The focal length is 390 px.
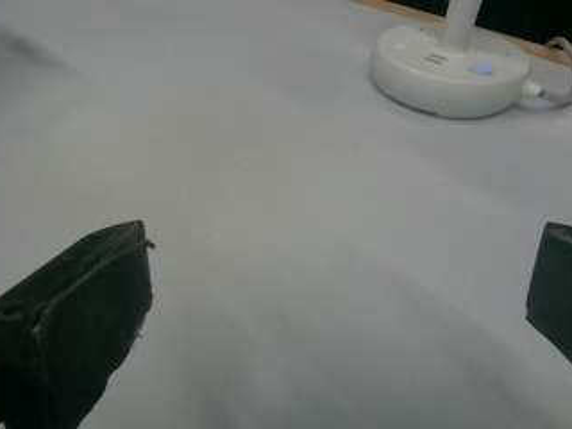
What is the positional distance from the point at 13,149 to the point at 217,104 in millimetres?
132

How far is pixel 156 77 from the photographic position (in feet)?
1.029

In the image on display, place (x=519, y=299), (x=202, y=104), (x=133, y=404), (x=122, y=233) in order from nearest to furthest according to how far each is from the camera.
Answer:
1. (x=122, y=233)
2. (x=133, y=404)
3. (x=519, y=299)
4. (x=202, y=104)

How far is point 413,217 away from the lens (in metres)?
0.205

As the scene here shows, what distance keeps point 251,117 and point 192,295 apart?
0.486ft

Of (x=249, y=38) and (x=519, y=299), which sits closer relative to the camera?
(x=519, y=299)

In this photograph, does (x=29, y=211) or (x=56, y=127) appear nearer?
(x=29, y=211)

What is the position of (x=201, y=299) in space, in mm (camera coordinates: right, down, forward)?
(-36, 37, 168)

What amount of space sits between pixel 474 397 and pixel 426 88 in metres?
0.202

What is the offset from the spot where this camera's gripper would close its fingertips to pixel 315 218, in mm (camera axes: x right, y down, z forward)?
(3, -4, 91)

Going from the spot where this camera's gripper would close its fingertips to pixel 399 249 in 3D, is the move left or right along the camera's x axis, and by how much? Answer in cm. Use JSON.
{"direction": "right", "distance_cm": 4.3}

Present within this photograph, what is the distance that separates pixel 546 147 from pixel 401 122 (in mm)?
97

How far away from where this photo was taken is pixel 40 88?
0.978ft

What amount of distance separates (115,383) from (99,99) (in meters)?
0.219

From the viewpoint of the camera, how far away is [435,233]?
19.7 cm

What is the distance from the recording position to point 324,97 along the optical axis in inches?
11.62

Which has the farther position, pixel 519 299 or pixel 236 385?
pixel 519 299

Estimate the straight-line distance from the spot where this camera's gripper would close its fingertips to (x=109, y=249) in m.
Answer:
0.059

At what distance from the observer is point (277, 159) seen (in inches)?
9.40

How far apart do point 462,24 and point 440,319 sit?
220mm

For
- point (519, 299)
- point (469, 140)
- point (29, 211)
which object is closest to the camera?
point (519, 299)

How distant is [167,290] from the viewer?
0.171 meters

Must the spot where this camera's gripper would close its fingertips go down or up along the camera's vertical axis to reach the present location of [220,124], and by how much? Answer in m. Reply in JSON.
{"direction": "up", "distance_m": 0.068}

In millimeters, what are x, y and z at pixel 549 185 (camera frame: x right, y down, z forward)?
(157, -18, 225)

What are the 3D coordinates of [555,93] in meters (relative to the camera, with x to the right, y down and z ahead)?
(0.199, -0.089, 0.279)

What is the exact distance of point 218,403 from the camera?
138mm

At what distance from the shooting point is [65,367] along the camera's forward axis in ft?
0.201
